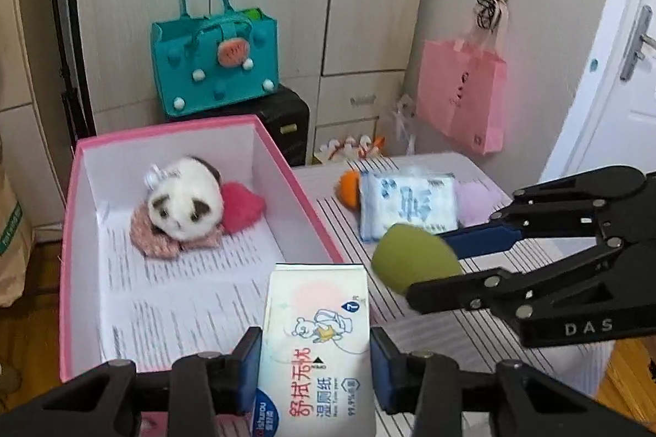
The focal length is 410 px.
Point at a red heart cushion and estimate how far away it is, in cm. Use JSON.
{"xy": [242, 207], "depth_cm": 44.7}
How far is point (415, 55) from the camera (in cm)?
127.7
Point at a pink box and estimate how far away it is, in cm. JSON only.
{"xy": [68, 232], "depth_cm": 28.8}
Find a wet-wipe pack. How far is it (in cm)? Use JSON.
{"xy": [316, 358], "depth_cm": 14.4}
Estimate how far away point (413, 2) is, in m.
1.162
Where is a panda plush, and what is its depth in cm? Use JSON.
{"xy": [181, 202], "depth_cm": 37.8}
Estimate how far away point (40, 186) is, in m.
1.108
